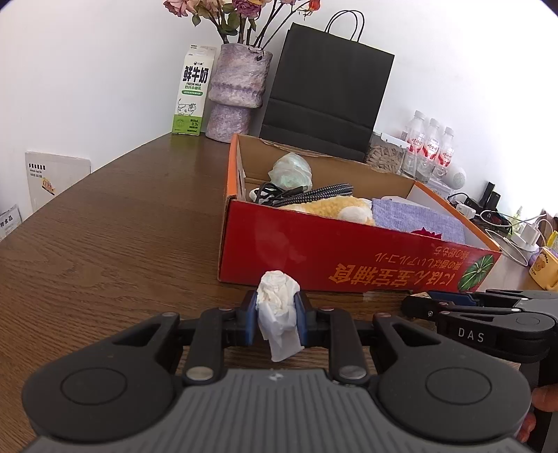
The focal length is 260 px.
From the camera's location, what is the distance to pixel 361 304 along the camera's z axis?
0.213 metres

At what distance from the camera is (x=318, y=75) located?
1.662 ft

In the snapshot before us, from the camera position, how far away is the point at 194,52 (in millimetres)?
489

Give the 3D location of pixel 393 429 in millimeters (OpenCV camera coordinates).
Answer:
(24, 40, 38)

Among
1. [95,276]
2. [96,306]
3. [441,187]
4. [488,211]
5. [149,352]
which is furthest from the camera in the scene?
[488,211]

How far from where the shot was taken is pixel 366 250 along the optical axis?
0.192 metres

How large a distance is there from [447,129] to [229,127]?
2.069 feet

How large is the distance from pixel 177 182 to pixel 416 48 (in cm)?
73.3

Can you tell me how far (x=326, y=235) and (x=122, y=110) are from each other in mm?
777

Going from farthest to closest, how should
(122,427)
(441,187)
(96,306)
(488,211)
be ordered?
(488,211)
(441,187)
(96,306)
(122,427)

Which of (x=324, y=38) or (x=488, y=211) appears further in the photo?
(x=488, y=211)

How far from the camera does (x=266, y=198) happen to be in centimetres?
29.3

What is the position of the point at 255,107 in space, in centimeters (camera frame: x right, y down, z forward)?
(-5.1, -29.2, 55.4)

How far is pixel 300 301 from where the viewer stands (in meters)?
0.125

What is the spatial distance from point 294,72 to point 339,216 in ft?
1.518

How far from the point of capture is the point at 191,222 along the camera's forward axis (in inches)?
10.29

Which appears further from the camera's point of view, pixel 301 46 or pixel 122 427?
pixel 301 46

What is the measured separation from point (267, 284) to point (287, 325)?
0.031 m

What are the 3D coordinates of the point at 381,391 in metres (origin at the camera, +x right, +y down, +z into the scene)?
(0.025, 0.037, 0.050)

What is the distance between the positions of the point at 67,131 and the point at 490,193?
1.531m

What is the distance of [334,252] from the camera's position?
0.188 m

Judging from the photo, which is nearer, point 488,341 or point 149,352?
point 149,352

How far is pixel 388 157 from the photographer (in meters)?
0.593
